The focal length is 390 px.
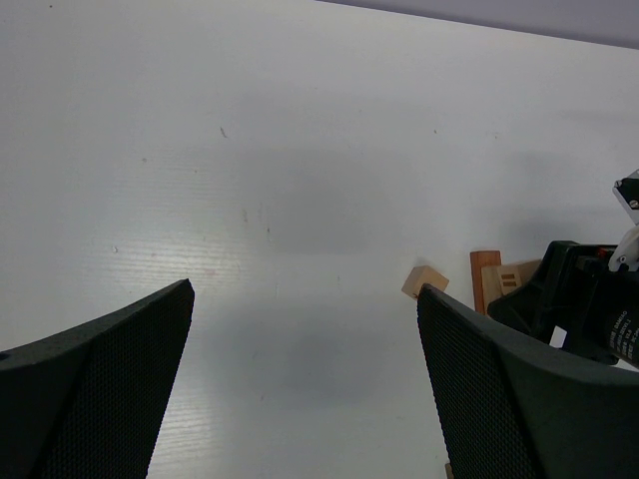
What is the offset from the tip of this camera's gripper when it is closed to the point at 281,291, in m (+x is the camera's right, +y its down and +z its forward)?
(-0.031, 0.032, 0.239)

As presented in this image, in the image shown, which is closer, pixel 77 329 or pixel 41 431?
pixel 41 431

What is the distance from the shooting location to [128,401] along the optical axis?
10.1cm

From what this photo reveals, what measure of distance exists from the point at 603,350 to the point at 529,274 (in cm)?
9.9

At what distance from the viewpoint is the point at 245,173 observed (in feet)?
1.30

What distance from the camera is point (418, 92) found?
45.3 cm

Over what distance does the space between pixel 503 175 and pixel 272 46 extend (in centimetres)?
30.5

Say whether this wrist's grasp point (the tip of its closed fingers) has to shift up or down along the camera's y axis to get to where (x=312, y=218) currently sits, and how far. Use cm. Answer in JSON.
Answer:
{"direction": "up", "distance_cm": 4.2}

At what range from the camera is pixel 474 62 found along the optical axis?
477 millimetres

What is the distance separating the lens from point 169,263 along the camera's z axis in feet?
1.21

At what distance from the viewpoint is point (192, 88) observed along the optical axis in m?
0.39

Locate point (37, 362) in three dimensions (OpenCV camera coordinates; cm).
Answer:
(-5.3, 2.3, 7.3)

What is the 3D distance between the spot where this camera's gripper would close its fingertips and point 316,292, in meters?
0.25

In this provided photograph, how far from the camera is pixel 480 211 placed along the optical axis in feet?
1.48

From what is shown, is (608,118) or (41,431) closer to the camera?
(41,431)

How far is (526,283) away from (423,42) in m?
0.31

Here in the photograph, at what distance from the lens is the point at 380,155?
43.2 cm

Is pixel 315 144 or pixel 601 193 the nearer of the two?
pixel 315 144

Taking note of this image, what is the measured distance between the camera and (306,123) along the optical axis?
0.42 metres

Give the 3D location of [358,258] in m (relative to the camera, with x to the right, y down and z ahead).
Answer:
(0.043, 0.018, 0.410)

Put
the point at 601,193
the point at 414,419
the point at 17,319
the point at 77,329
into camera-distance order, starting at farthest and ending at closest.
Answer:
the point at 601,193
the point at 414,419
the point at 17,319
the point at 77,329

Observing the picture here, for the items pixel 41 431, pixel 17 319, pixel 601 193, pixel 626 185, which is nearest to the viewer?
pixel 41 431

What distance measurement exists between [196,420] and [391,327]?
210 mm

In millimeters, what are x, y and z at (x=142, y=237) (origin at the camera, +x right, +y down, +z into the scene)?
(-165, -5, 366)

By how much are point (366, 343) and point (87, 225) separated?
292 millimetres

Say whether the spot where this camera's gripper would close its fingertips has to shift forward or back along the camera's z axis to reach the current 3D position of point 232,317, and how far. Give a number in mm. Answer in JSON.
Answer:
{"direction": "forward", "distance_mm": 225}

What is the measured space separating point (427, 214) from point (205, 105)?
263mm
